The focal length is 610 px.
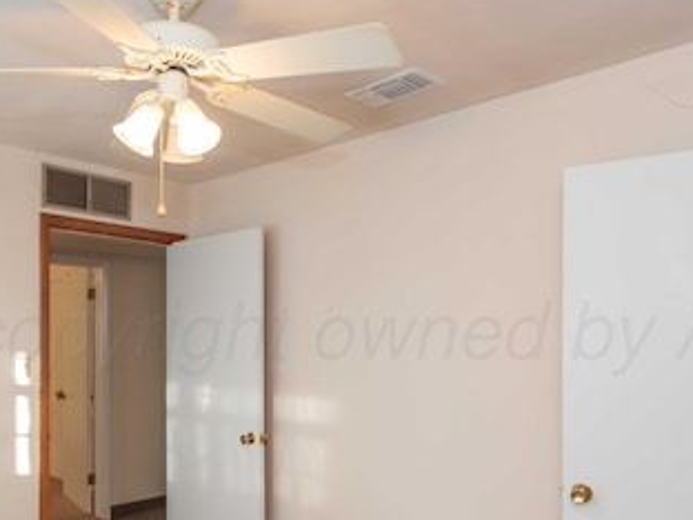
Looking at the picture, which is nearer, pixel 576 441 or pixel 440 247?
pixel 576 441

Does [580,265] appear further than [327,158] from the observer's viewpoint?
No

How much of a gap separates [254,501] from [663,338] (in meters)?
2.13

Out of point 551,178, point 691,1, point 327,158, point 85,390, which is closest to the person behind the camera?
point 691,1

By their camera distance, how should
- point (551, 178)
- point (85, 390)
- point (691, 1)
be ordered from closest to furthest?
point (691, 1), point (551, 178), point (85, 390)

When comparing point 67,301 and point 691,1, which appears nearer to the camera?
point 691,1

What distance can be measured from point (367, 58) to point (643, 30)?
1223 millimetres

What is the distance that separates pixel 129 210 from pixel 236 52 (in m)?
2.38

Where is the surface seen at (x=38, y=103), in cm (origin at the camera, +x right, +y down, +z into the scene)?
(-131, -65, 256)

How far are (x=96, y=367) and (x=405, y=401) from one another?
10.6ft

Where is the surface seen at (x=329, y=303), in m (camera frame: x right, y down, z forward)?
(-0.10, 0.24, 3.21)

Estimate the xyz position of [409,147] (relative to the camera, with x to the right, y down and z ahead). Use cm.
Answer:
(27, -50, 299)

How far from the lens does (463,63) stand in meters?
2.41

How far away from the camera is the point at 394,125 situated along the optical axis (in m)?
3.02

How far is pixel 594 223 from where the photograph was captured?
2.30 metres

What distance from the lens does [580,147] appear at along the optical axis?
8.34 feet

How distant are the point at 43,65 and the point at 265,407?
201cm

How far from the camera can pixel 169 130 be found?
184 cm

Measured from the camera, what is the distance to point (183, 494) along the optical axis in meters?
3.57

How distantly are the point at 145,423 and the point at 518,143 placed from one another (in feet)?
12.9

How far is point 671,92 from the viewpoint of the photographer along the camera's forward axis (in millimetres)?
2379

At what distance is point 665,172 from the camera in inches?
86.9

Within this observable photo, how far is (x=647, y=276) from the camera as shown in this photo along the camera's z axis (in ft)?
7.21
